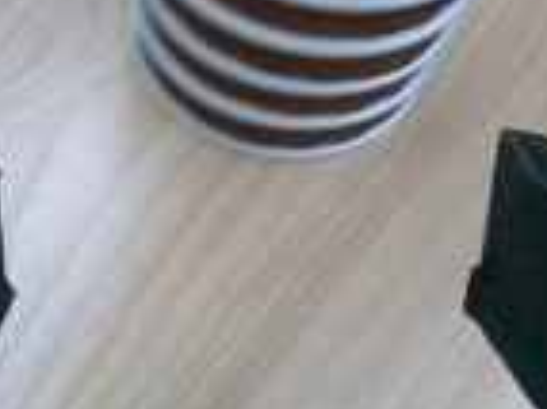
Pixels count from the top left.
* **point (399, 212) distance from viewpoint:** 9.3 inches
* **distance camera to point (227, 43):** 8.0 inches
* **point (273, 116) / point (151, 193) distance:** 1.5 inches
